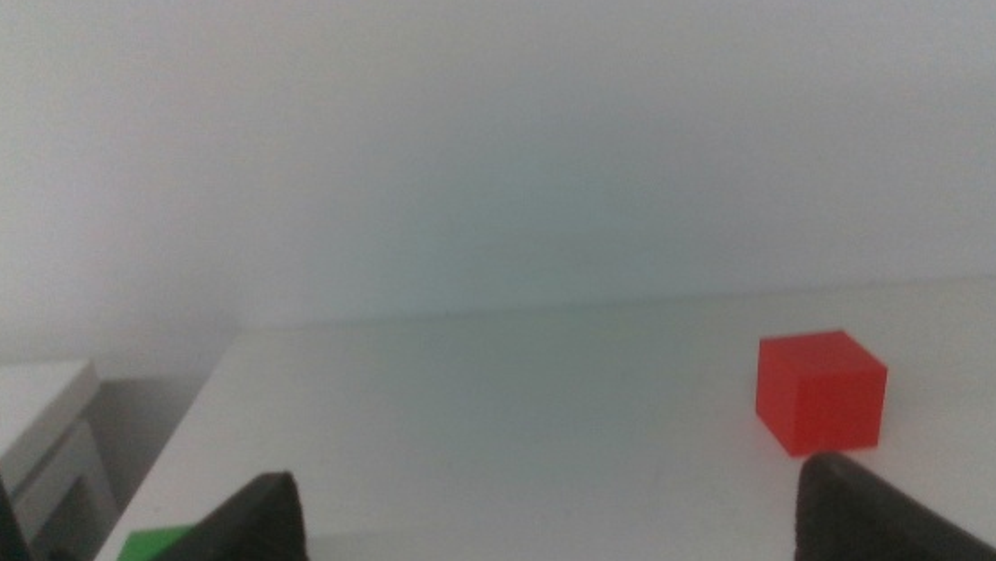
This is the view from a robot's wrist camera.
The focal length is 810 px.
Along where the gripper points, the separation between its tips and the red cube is 29.0 centimetres.
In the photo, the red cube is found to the right of the gripper.
